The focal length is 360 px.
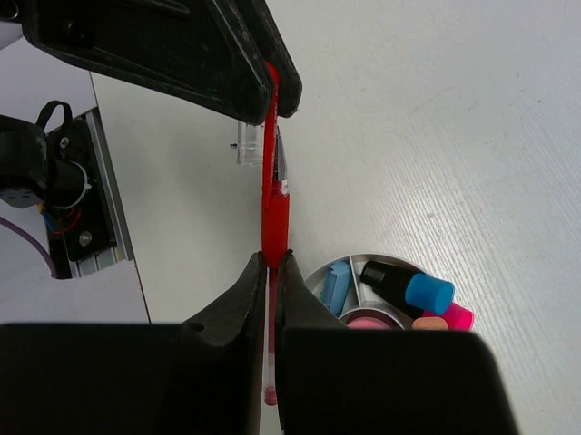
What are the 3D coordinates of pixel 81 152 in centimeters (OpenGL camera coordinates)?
(-29.4, 9.8, -49.4)

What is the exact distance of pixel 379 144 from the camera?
1.325 feet

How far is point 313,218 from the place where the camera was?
40.8 cm

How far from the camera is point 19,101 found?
55.5 cm

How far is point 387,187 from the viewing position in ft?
1.292

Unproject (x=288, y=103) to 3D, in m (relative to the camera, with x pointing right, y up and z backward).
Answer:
(-0.001, 0.039, -0.117)

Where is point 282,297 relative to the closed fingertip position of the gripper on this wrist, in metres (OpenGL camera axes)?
(0.004, -0.004, 0.053)

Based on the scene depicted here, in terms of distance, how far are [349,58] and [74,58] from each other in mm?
377

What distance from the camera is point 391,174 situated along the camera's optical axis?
0.395 meters

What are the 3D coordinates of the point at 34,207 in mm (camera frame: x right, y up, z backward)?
(-373, 23, -511)

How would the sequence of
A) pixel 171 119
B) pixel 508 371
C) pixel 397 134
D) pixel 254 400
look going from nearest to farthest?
pixel 254 400 → pixel 508 371 → pixel 397 134 → pixel 171 119

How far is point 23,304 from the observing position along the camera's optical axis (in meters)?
0.488

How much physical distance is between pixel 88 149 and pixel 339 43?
1.211ft

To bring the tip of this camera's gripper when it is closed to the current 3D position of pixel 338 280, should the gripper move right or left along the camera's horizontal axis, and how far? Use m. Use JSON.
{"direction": "right", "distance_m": 0.048}

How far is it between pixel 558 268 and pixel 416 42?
0.289 meters

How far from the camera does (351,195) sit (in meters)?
0.402

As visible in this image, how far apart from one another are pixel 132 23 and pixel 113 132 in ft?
1.446

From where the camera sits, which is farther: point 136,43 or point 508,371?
point 508,371

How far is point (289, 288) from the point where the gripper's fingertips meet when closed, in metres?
0.046

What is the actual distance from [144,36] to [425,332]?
0.395 ft

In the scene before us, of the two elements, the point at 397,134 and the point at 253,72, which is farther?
the point at 397,134

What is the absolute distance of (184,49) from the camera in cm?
10.8

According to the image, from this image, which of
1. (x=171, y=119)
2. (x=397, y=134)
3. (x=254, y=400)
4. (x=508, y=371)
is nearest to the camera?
(x=254, y=400)

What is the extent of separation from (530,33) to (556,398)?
373 millimetres

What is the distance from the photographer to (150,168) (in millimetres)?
475

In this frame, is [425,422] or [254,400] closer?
[425,422]

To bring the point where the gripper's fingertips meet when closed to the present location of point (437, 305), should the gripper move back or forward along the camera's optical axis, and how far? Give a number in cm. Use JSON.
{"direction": "forward", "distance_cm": 10.5}
